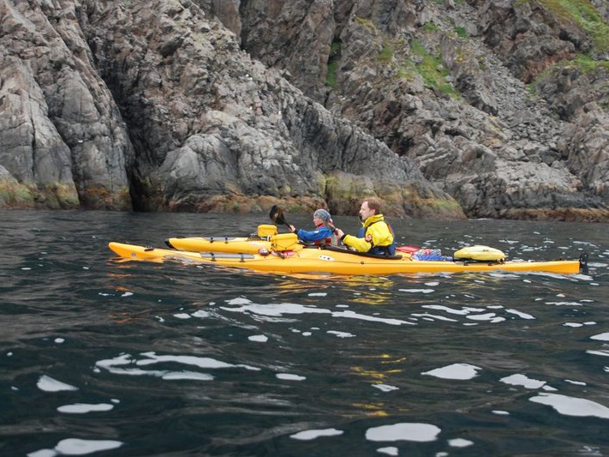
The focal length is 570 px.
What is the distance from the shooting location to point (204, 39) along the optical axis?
41.1m

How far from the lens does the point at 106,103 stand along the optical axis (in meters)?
32.5

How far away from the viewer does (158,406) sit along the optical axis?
3.99 m

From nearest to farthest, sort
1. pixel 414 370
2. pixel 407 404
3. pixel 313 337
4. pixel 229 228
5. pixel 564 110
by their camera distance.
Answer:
pixel 407 404 → pixel 414 370 → pixel 313 337 → pixel 229 228 → pixel 564 110

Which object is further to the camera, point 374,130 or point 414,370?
point 374,130

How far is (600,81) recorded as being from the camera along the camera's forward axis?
58382 millimetres

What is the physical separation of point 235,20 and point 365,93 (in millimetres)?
13874

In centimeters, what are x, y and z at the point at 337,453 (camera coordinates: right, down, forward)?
(20, 135, 344)

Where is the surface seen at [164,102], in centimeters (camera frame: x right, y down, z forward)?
(-911, -816, 3701)

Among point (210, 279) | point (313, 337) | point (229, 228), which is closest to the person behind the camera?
point (313, 337)

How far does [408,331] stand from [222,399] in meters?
3.13

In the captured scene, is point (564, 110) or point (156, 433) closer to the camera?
point (156, 433)

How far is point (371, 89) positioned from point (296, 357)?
51.8m

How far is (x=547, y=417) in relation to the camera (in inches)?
166

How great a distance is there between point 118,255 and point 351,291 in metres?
5.50

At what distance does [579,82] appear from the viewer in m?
59.4

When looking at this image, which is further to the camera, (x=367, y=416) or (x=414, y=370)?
(x=414, y=370)

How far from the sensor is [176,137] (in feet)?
117

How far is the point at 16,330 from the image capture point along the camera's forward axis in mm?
5712

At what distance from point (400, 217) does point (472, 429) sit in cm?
3771

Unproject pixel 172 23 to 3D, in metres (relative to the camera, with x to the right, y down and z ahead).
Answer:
(-9.23, -14.32, 39.95)

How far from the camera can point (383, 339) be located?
20.6ft

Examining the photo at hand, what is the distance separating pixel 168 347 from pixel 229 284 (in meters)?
4.10
